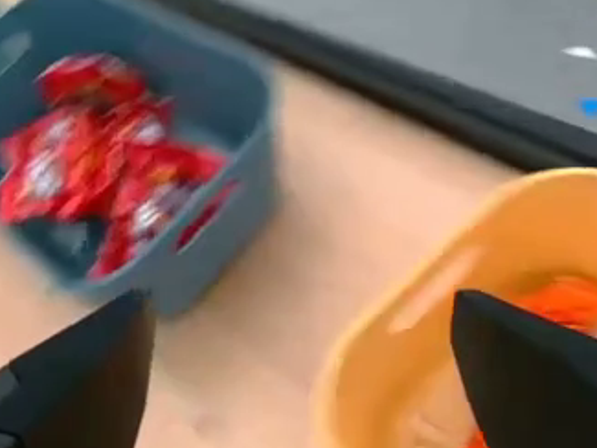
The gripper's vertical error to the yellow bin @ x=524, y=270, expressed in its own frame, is 59 millimeters down.
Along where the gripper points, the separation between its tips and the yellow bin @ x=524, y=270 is 132 millimeters.
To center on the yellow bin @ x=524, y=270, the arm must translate right.
